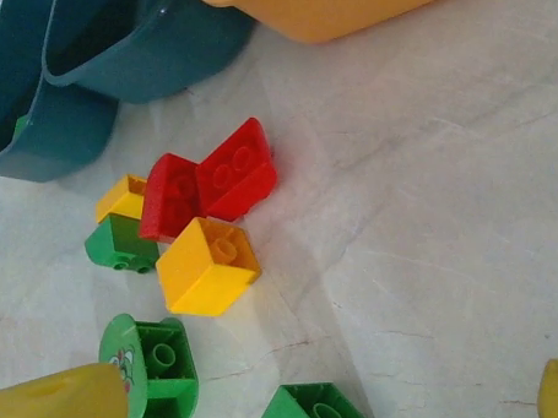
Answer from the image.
Seen from the wrist camera, the red lego at (237,175) is offset from the fingertips by 4.5 cm left.
The side-to-side move that centers the gripper on the yellow lego at (210,265) is 5.4 cm left.
Compared with the fingertips, the green plastic brick at (114,245) sits off to the side by 12.7 cm left.
